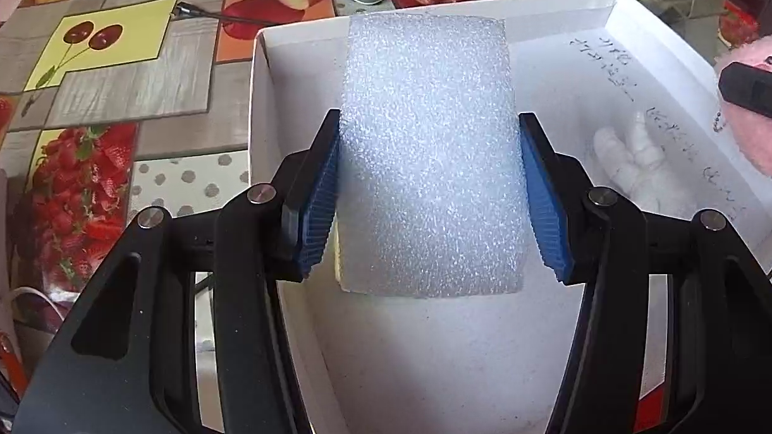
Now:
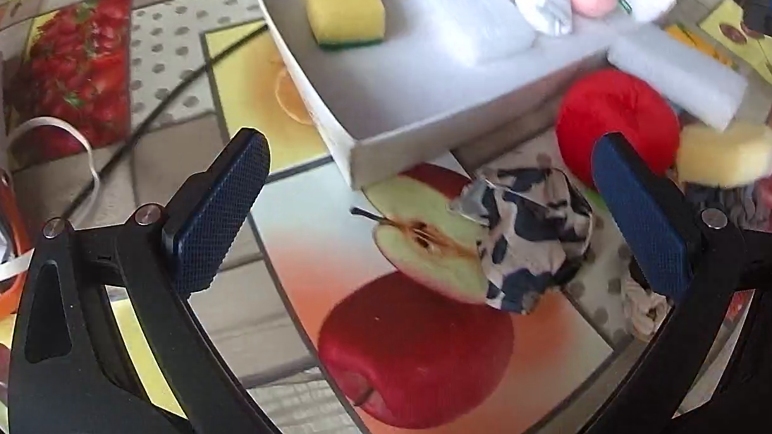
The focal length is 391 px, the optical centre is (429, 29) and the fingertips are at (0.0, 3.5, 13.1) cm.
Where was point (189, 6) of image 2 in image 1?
[198, 172]
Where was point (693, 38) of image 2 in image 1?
out of view
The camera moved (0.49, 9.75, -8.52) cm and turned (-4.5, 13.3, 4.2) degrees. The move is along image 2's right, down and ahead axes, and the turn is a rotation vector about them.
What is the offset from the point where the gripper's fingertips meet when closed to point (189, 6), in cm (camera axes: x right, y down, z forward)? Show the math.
Match in image 1: (198, 172)
Lens distortion: too large to triangulate
Estimated depth ≈ 24.2 cm
Right of the camera ≈ -17.3 cm
Down from the camera ≈ -1.7 cm
Offset = (right, down, depth) − fingertips = (-17.3, -1.7, 24.2) − (0.0, 3.5, 13.1) = (-17.3, -5.2, 11.1) cm
If I closed now, would that point be between the fingertips? no
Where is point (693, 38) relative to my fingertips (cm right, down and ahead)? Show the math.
Match in image 1: out of view, so can't triangulate
Estimated depth ≈ 26.7 cm
Right of the camera ≈ 21.6 cm
Down from the camera ≈ 0.7 cm
Offset = (right, down, depth) − fingertips = (21.6, 0.7, 26.7) − (0.0, 3.5, 13.1) = (21.6, -2.8, 13.6) cm
If I closed now, would that point be between the fingertips? no
